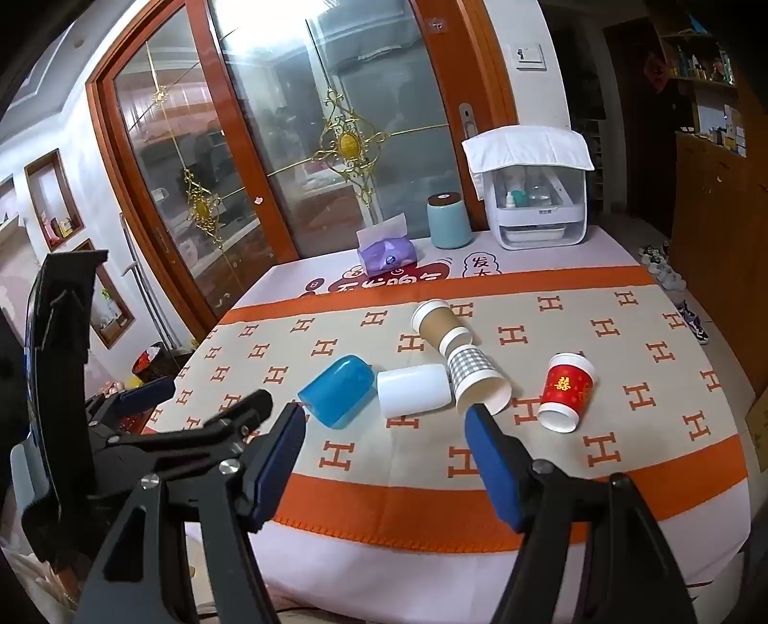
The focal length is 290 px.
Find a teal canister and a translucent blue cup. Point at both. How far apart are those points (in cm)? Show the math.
Teal canister: pixel (446, 211), depth ≈ 67.6 cm
Translucent blue cup: pixel (342, 389), depth ≈ 40.4 cm
Offset across the image ≈ 43.4 cm
Depth offset = 67.6 - 40.4 = 27.2 cm
Distance = √(offset across the image² + depth offset²) = √(43.4² + 27.2²) = 51.2 cm
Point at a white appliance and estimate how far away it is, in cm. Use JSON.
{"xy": [532, 170], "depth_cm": 53.3}
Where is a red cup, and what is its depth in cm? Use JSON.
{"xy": [571, 378], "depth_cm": 28.6}
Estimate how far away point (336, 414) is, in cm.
39.2
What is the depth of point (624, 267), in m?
0.49
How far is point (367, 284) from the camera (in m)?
0.71
